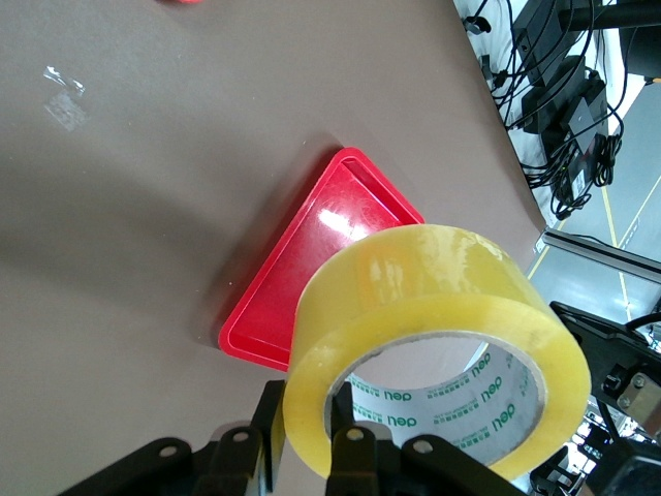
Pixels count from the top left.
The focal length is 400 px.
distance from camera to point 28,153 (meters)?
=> approximately 0.364 meters
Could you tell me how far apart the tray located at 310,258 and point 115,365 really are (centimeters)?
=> approximately 29.8 centimeters
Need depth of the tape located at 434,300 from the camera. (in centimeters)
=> approximately 11.9 centimeters
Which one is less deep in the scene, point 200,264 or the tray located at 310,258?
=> point 200,264
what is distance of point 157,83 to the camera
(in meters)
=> approximately 0.408 meters
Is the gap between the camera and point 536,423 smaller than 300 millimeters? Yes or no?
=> yes
